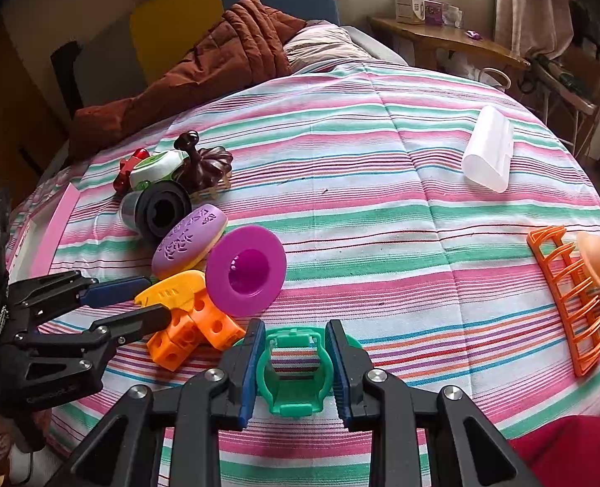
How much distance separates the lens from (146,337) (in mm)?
162

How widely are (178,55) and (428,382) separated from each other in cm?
107.7

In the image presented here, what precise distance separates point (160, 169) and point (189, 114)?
0.645 ft

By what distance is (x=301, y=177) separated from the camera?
23.4 cm

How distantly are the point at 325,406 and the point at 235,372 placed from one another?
0.253 ft

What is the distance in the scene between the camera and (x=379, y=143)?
24.7cm

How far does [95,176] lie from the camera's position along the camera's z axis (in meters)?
0.325

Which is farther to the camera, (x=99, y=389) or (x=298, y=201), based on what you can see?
(x=298, y=201)

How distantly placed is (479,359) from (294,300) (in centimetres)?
13.2

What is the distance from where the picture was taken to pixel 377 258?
175 millimetres

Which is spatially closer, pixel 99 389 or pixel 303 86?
pixel 99 389

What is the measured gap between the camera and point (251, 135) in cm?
29.1

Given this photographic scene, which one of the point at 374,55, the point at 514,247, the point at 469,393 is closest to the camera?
the point at 469,393

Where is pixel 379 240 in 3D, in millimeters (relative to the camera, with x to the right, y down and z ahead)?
(58, -3, 182)

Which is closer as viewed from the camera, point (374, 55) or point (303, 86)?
point (303, 86)

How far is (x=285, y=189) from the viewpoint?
229 millimetres

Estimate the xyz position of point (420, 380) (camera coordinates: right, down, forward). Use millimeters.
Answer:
(72, 79, 122)

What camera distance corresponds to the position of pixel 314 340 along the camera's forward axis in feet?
0.365

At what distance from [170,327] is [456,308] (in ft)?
0.615

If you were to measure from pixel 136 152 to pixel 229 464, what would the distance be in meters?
0.371

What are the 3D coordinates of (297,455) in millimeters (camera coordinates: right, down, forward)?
(0, 118, 107)

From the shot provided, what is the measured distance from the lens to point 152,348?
0.139m

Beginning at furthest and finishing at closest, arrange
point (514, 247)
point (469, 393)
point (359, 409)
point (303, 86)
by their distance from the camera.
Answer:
point (303, 86)
point (514, 247)
point (469, 393)
point (359, 409)
